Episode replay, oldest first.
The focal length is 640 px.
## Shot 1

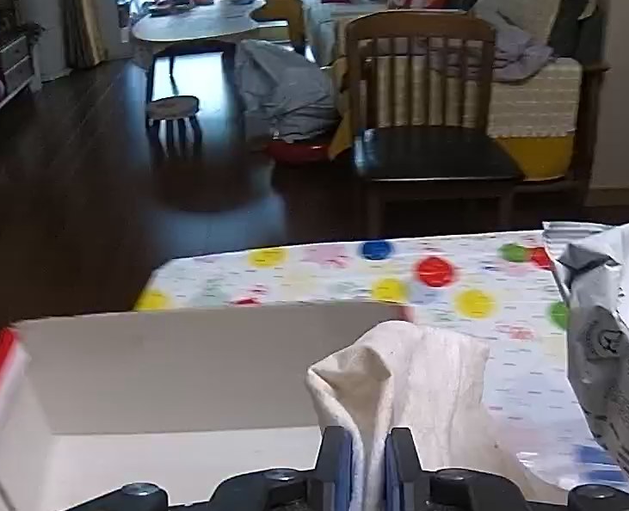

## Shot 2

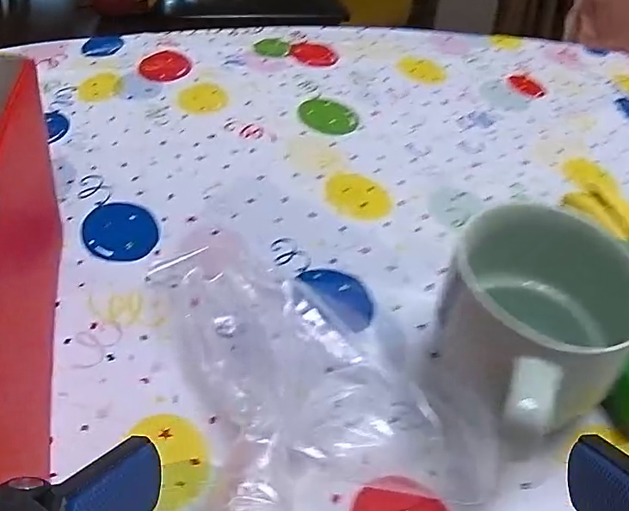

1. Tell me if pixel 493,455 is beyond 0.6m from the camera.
no
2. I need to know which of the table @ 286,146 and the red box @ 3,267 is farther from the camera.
table
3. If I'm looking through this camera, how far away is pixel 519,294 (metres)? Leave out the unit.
0.29
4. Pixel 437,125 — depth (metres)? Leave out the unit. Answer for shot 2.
0.46
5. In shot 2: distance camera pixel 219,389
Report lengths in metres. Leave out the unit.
0.28
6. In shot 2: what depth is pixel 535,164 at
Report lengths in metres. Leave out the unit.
0.44
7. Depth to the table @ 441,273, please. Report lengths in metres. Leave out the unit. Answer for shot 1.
0.64
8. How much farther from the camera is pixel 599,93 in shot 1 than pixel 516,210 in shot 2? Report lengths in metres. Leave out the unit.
1.75
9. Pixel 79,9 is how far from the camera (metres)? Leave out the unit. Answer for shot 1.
4.27
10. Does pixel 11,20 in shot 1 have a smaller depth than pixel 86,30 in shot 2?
no
